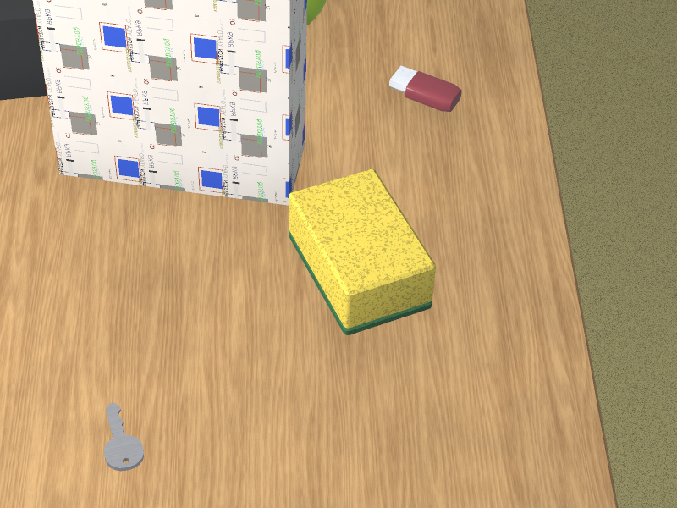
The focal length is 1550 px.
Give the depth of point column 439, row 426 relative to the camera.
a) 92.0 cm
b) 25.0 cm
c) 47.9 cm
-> a
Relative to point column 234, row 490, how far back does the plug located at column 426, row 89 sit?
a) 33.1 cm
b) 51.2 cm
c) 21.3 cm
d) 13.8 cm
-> c
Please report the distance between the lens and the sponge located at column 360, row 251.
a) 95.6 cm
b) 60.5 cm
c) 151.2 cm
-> a
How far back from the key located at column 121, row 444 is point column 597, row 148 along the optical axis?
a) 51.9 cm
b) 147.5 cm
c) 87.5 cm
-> b
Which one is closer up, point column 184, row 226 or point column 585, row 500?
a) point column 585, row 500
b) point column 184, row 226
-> a
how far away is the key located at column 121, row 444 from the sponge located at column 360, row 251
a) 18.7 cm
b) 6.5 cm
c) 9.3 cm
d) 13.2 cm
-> a
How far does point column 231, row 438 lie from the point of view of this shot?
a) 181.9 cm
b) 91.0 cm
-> b
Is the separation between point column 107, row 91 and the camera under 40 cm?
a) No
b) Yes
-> a
